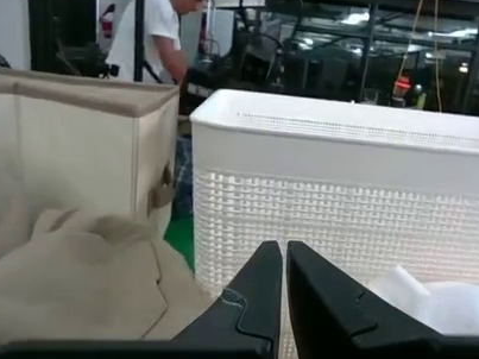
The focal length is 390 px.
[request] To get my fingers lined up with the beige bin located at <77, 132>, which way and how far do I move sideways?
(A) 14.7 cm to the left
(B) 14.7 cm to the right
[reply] A
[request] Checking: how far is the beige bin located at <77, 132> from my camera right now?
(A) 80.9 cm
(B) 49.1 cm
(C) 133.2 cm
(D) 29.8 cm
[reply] D
